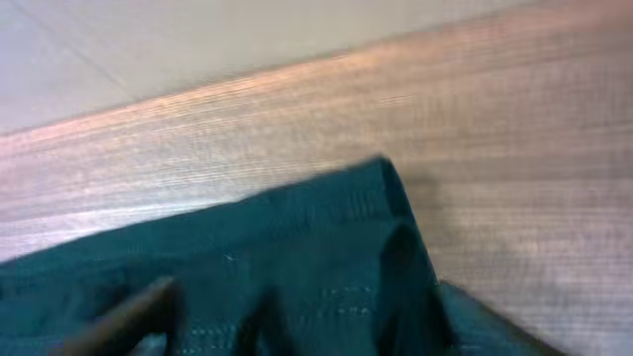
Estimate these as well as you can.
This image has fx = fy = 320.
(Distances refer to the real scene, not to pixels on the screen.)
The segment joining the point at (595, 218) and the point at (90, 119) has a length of 0.35 m.
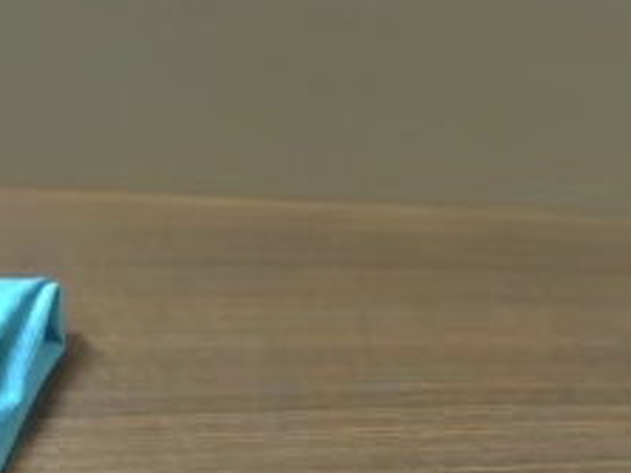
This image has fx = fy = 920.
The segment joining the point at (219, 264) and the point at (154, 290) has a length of 0.05 m.
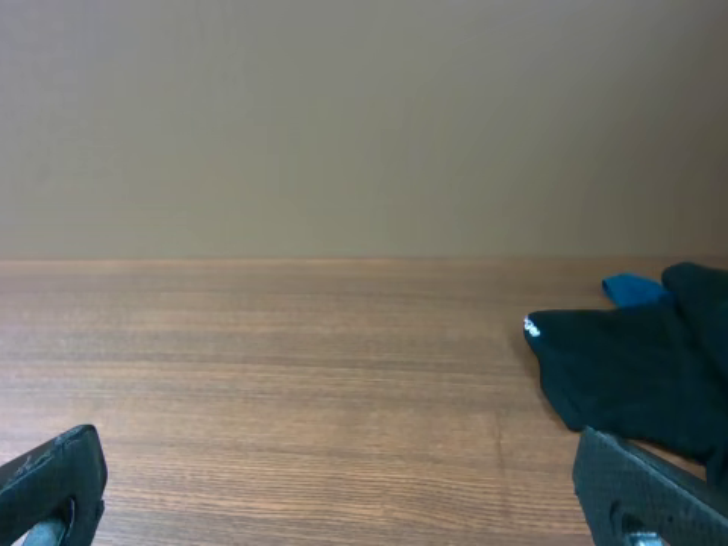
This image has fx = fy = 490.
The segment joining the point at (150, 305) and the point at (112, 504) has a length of 0.27 m.
